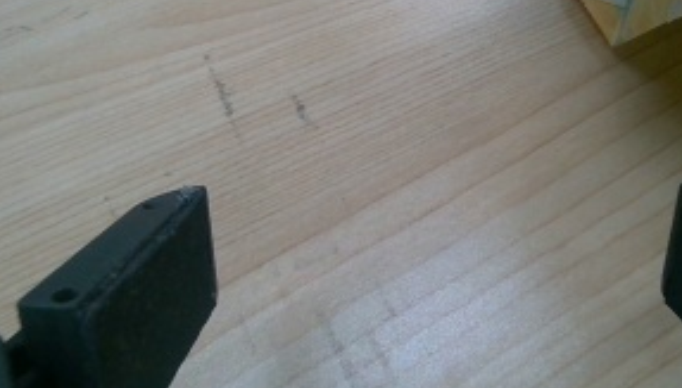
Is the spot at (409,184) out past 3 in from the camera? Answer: Yep.
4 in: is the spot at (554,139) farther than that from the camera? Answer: Yep.
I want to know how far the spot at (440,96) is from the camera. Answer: The distance from the camera to the spot at (440,96) is 6.4 in.
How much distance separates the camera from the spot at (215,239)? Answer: The camera is separated from the spot at (215,239) by 5.9 in.
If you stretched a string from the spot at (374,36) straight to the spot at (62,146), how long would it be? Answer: The Euclidean distance from the spot at (374,36) to the spot at (62,146) measures 4.3 in.
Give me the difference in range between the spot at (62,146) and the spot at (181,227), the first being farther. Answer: Behind the spot at (181,227), at a greater camera distance, sits the spot at (62,146), by 3.6 in.
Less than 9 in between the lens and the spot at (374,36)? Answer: Yep.
